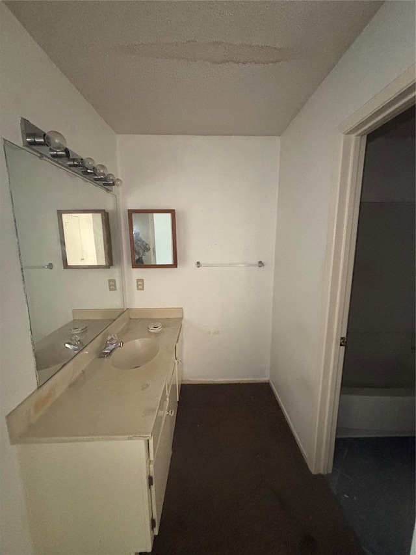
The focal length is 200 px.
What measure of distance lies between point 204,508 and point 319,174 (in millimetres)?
2096

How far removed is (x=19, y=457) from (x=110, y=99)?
77.6 inches

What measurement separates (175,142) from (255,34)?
3.51 ft

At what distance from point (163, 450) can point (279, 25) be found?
6.96 feet

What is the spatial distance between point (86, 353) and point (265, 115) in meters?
2.09

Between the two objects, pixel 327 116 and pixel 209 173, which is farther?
pixel 209 173

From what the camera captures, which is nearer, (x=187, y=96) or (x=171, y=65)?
(x=171, y=65)

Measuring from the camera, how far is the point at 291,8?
797 millimetres

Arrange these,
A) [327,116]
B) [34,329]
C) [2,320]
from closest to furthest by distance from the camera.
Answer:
[2,320], [34,329], [327,116]

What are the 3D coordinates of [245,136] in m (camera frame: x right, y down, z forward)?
(0.34, -1.27, 1.84)

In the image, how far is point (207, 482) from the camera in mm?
1313

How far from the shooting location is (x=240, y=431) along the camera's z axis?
1.66 m

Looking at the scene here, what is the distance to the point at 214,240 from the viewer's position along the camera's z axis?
1978 millimetres

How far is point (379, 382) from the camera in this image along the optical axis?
5.91 feet

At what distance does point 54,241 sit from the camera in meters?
1.11

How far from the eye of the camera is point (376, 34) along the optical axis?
813 mm

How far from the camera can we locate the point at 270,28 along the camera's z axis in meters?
0.87

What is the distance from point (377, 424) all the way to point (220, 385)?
132cm

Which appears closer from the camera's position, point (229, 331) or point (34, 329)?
point (34, 329)

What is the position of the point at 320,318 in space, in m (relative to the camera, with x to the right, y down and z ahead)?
(0.68, 0.25, 1.24)

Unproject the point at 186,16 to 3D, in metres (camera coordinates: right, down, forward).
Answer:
(-0.09, -1.05, 0.82)

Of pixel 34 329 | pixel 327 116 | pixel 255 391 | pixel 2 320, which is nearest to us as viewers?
pixel 2 320

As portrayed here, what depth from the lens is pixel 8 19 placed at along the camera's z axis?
79 cm
